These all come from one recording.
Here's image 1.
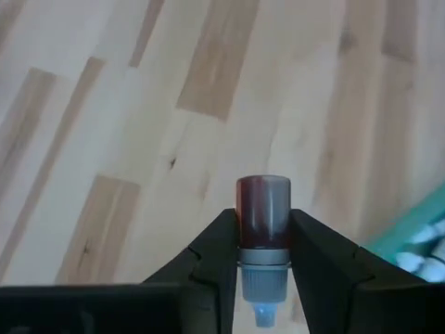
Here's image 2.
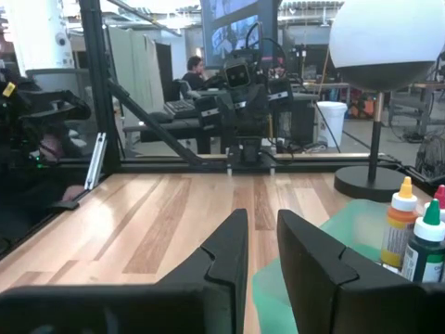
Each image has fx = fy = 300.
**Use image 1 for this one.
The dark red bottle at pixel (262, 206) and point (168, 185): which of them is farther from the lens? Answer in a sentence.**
Seen from the camera, of the dark red bottle at pixel (262, 206) and point (168, 185) the further one is point (168, 185).

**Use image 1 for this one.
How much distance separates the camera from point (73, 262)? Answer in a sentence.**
Relative to the camera, point (73, 262) sits at a depth of 22.8 cm.

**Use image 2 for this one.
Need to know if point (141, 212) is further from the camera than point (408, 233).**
Yes

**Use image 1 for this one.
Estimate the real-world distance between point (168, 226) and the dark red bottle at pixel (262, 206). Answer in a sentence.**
The dark red bottle at pixel (262, 206) lies at a distance from point (168, 226) of about 15.7 cm.

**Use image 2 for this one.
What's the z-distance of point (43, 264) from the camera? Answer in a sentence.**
The distance between the lens and point (43, 264) is 42.3 cm.

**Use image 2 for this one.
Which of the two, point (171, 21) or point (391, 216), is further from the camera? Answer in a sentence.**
Between point (171, 21) and point (391, 216), the greater distance from the camera belongs to point (171, 21).

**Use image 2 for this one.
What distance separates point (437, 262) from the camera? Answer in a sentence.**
In camera coordinates, point (437, 262) has a depth of 29.7 cm.

